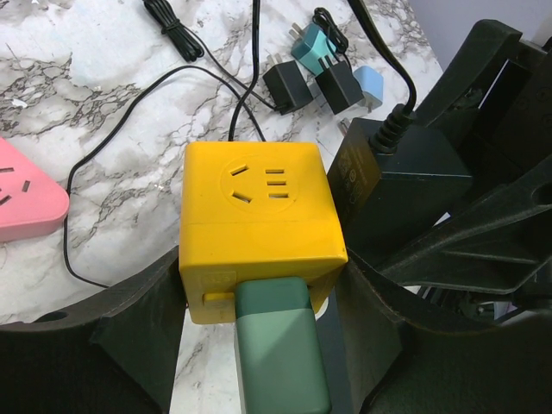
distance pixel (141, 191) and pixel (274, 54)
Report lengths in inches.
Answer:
about 9 in
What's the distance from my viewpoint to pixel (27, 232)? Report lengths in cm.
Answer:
about 21 cm
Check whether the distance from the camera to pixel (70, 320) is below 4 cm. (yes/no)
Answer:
no
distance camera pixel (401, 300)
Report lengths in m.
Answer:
about 0.09 m
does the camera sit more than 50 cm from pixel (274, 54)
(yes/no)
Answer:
no
